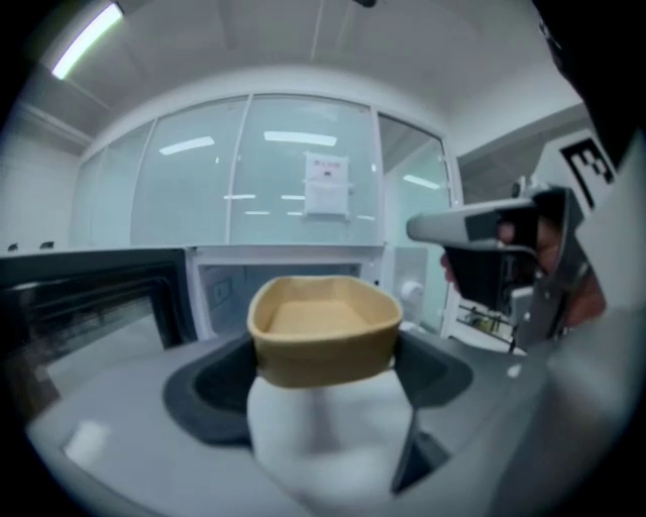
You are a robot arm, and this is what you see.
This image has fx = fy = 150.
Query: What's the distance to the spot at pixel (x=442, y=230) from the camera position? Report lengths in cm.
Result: 9.9
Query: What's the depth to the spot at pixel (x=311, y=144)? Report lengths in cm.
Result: 96.4
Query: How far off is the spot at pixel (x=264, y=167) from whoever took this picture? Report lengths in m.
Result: 0.923
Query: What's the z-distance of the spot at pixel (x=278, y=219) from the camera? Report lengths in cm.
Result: 96.9
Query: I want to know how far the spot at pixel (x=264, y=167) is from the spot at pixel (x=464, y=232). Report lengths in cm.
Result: 116.2
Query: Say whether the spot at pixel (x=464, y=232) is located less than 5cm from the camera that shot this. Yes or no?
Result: No
